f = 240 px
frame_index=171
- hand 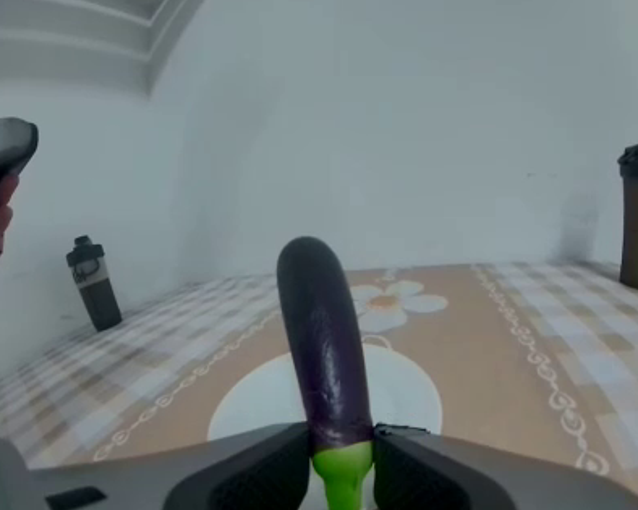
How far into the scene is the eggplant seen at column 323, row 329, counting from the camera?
10.2 cm.
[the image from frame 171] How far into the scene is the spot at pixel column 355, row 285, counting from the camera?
44.0 cm.
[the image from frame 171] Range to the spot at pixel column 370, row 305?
33.9 cm.
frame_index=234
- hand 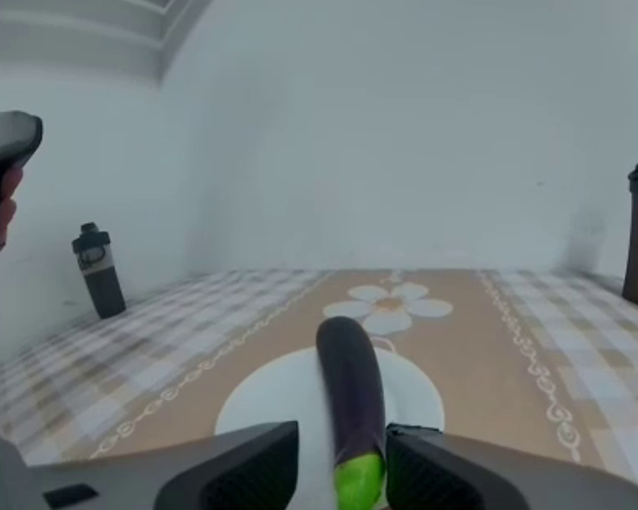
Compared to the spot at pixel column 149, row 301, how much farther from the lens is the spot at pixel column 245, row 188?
12.0 cm.
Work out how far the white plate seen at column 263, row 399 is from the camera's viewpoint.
17.1 cm.
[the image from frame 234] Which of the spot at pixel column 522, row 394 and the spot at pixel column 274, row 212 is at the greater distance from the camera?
The spot at pixel column 274, row 212.
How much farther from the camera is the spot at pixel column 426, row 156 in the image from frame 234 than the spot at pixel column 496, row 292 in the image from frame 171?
17.1 cm.
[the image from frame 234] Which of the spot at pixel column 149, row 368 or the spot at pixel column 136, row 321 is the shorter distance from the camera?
The spot at pixel column 149, row 368.
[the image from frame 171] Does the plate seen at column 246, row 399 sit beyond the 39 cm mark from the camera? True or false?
False.
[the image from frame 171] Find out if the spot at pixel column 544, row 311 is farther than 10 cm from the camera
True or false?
True.
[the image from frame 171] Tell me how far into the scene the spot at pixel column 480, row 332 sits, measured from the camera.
21.2 cm.
